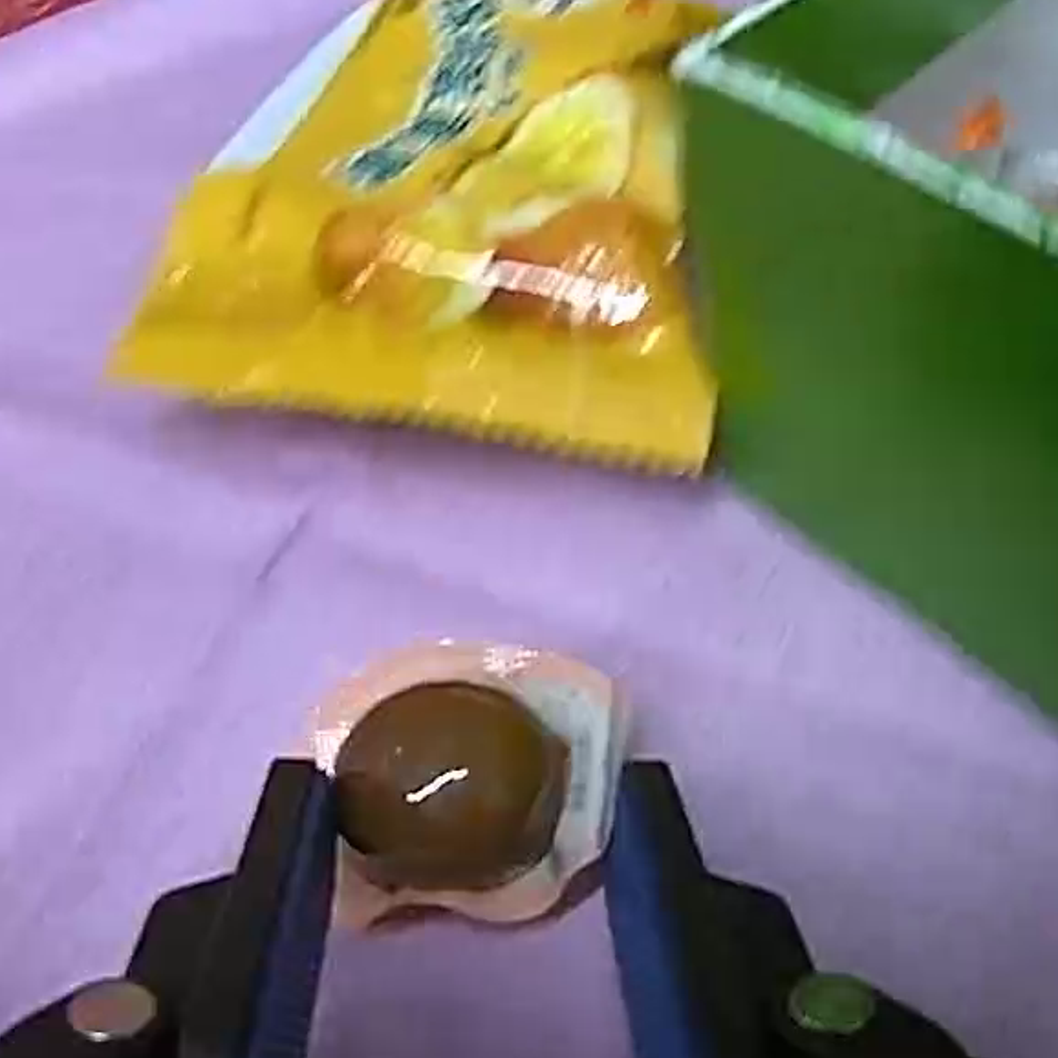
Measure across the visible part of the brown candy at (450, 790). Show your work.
True size ≈ 2.3 cm
Endpoints: (450, 681), (450, 890)
Size in pixels = 890 − 681 = 209 px
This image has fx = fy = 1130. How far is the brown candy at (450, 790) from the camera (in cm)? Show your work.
Distance from the camera = focal length × true size / size in pixels = 1130 × 2.3 / 209 = 12.4 cm
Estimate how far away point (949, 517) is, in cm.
11.3
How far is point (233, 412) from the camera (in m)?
0.19
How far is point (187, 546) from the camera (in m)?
0.17
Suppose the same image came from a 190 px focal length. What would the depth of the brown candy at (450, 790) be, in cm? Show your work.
Distance from the camera = focal length × true size / size in pixels = 190 × 2.3 / 209 = 2.1 cm
